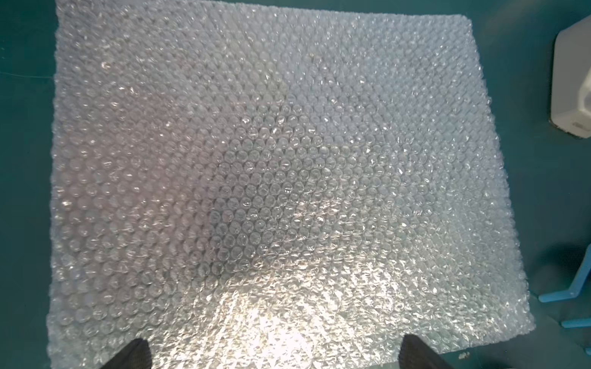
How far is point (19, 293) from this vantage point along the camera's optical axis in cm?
15.7

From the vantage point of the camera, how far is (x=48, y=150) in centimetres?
17.2

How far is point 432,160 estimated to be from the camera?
0.808 feet

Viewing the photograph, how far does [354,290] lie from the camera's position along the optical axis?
0.211m

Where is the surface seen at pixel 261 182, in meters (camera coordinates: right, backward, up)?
(-0.028, -0.204, 0.002)

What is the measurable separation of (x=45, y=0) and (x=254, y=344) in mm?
300

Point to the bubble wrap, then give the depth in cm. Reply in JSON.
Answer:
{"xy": [270, 166], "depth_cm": 20.8}

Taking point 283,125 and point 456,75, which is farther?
point 456,75

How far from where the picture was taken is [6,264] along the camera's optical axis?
0.516 ft

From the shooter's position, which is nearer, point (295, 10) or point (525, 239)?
point (295, 10)

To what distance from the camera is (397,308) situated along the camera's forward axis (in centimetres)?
21.8

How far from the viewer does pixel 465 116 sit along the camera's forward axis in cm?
26.4

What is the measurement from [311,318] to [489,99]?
0.877ft

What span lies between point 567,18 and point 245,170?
411mm

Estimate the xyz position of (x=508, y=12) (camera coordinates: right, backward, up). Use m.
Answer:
(0.234, -0.302, 0.179)

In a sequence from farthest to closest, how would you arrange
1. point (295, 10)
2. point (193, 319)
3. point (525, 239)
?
point (525, 239) > point (295, 10) > point (193, 319)

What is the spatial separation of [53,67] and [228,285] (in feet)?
0.674

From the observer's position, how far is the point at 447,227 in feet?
0.789
